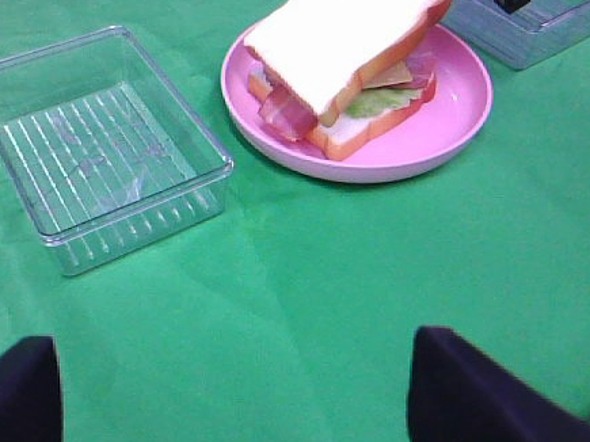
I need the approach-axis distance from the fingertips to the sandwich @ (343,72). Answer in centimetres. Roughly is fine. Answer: 36 cm.
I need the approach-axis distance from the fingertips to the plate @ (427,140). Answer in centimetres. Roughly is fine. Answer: 40 cm.
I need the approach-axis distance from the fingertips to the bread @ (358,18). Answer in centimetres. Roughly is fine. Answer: 38 cm.
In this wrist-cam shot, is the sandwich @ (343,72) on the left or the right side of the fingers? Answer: Right.
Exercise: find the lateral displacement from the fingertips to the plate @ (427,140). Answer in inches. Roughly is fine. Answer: Right by 6 in.
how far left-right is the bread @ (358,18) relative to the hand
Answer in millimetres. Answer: Right by 95 mm.
